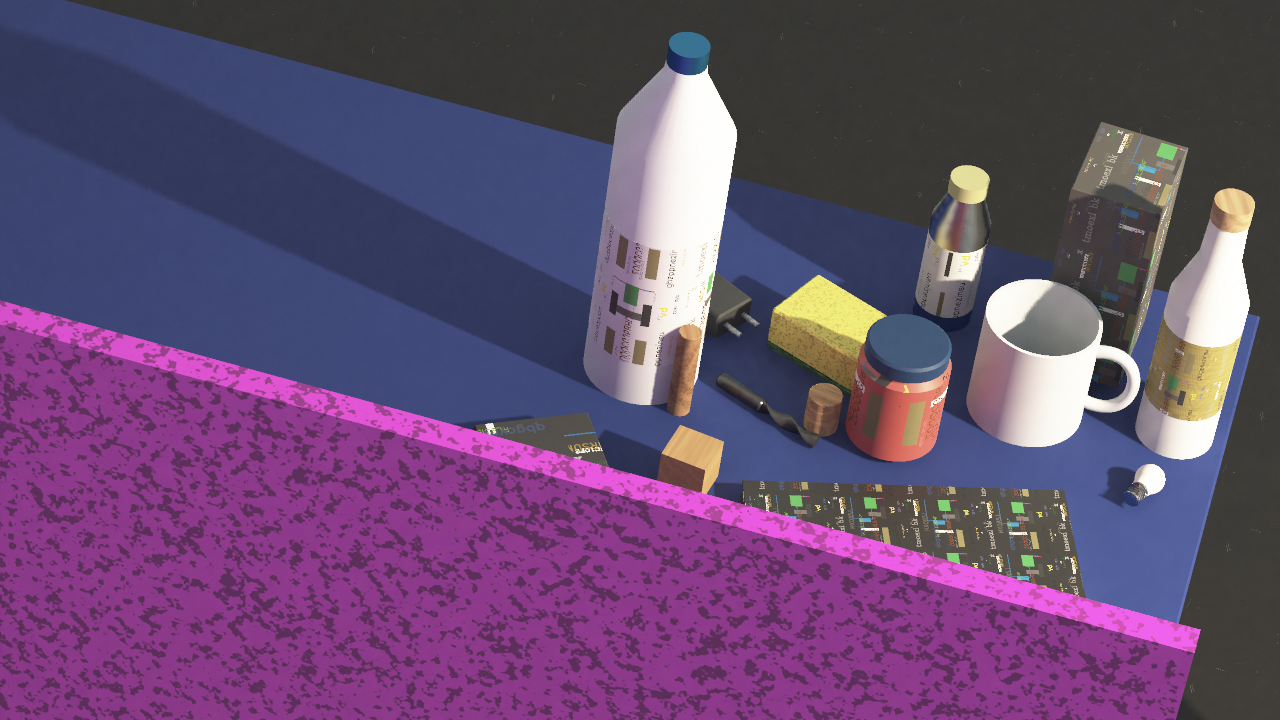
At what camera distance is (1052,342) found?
3431 mm

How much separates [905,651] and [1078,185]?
2.555 ft

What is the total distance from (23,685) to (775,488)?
26.07 inches

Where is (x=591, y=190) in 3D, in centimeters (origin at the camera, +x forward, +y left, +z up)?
(355.7, 3.8, 13.4)

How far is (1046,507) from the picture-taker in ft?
10.909

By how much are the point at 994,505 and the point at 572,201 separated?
17.77 inches

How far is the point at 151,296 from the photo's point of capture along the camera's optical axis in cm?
340.7

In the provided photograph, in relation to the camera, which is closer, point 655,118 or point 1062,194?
point 655,118

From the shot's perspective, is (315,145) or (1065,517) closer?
(1065,517)

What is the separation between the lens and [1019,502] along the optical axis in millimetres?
3326

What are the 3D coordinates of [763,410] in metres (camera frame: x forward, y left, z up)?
(3.381, -0.093, -0.038)

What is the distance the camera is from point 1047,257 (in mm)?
4629

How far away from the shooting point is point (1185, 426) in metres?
3.379

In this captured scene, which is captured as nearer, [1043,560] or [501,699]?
[501,699]

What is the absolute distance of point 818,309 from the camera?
3.422 metres

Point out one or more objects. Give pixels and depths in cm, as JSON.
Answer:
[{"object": "bottle", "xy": [1199, 337], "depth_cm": 331.9}, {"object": "box", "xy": [1118, 232], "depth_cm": 335.8}]

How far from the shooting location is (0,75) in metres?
3.580

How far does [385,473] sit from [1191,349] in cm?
86.4
